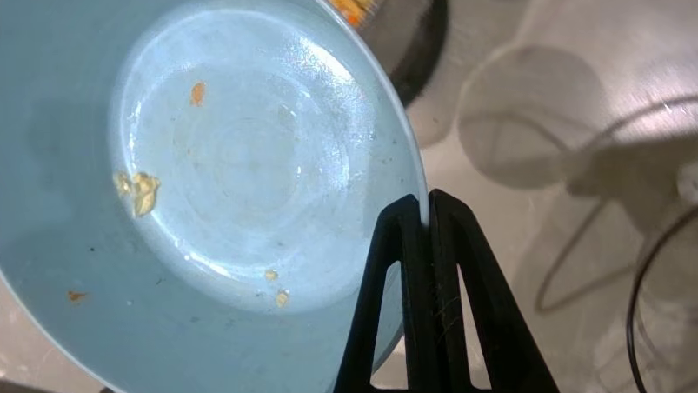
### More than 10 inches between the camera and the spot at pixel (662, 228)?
yes

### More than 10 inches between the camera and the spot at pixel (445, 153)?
yes

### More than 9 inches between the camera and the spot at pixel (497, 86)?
yes

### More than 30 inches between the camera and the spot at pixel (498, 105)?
no

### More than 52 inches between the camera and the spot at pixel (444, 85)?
no

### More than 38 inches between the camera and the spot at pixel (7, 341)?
no

